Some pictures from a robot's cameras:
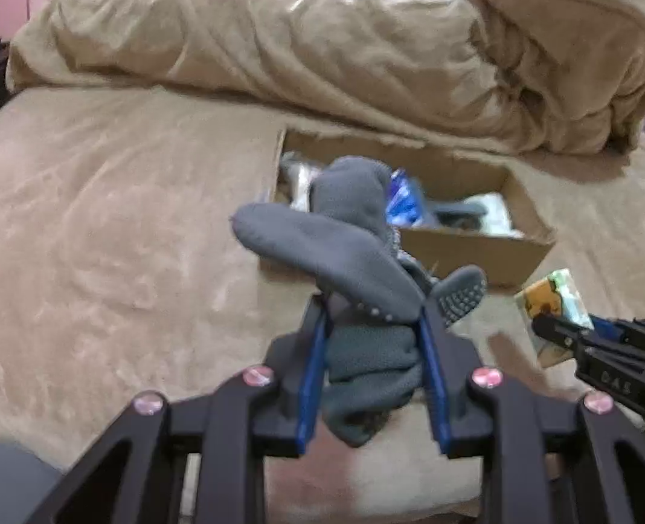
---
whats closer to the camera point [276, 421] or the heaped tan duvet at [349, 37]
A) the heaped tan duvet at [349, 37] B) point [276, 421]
B
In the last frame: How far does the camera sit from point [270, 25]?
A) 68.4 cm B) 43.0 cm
B
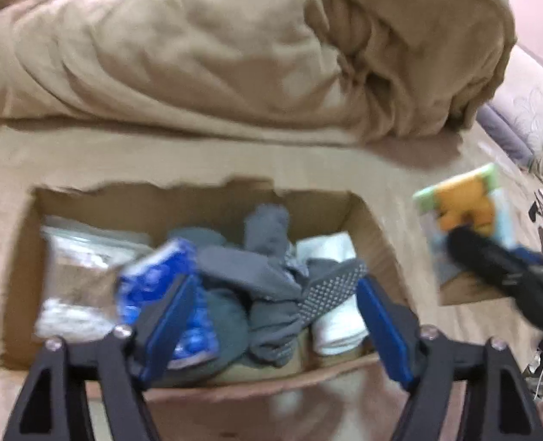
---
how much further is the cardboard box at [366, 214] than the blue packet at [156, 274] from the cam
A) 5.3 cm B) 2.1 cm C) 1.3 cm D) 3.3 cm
A
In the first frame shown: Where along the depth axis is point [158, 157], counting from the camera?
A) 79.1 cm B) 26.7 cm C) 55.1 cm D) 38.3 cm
D
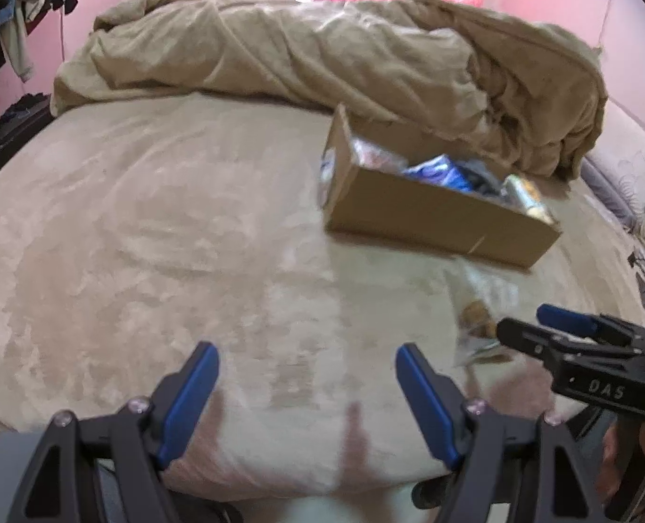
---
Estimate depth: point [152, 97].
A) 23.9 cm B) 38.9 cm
B
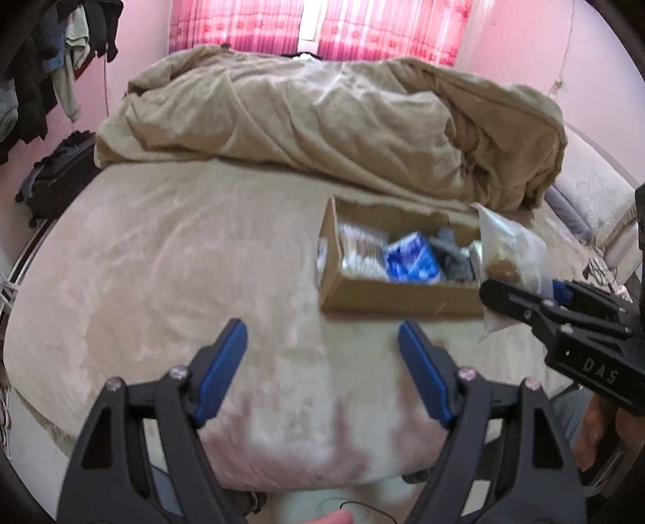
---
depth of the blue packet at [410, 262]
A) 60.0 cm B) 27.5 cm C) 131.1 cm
B
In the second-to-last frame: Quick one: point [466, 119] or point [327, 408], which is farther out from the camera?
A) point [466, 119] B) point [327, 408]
A
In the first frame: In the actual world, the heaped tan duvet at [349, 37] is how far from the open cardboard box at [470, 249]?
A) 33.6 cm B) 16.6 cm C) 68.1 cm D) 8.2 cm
A
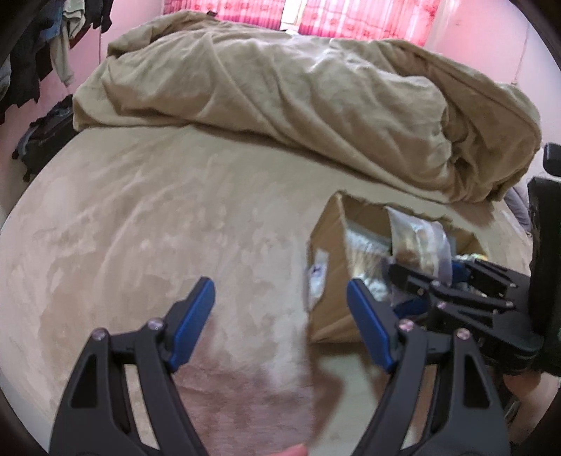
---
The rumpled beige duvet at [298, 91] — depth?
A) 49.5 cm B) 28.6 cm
B
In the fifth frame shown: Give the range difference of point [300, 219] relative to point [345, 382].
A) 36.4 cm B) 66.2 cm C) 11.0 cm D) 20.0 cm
C
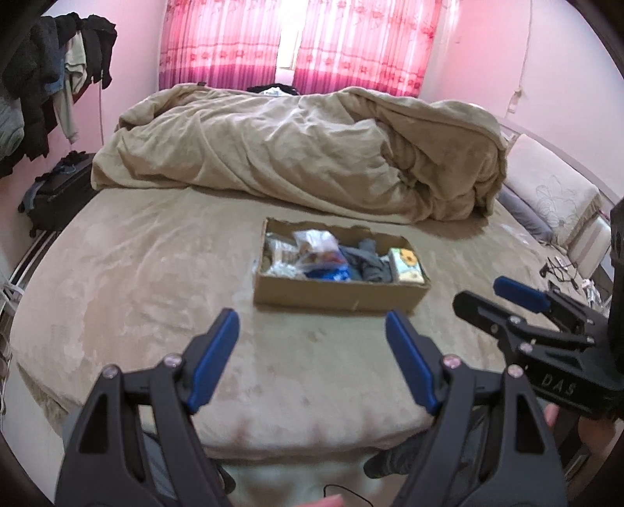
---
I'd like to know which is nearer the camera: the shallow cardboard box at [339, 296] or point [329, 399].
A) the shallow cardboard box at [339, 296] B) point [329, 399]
B
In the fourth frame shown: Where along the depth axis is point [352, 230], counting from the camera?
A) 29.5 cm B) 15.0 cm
A
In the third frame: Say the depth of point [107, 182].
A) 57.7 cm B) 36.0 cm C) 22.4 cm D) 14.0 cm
C
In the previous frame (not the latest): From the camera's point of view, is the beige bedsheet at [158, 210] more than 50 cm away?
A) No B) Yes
A
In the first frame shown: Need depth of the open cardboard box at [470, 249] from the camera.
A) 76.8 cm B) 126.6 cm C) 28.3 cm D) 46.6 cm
C
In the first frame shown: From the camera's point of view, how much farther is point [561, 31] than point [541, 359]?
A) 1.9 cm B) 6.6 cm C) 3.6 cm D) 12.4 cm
D
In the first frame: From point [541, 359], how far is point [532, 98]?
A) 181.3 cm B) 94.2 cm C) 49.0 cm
C
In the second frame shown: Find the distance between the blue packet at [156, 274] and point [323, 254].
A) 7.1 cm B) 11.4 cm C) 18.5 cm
B
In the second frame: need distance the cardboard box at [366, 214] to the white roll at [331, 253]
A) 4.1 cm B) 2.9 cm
A
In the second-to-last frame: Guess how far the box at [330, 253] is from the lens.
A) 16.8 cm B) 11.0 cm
A
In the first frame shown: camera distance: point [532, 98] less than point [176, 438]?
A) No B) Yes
A
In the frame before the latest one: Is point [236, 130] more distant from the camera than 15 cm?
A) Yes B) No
A
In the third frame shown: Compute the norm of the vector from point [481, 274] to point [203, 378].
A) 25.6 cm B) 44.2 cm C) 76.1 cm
A
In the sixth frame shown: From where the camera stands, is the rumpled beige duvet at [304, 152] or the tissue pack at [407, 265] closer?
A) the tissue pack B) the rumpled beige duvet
A
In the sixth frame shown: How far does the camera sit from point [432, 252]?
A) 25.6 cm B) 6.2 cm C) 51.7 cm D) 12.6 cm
C
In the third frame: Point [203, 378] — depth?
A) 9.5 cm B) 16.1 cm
A
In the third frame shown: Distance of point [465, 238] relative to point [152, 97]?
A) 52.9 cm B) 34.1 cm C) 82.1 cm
A
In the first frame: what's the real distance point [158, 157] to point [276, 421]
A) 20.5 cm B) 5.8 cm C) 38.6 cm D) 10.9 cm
C
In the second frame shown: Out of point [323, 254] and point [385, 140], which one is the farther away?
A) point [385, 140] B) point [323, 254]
A
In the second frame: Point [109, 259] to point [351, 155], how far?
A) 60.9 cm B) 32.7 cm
B
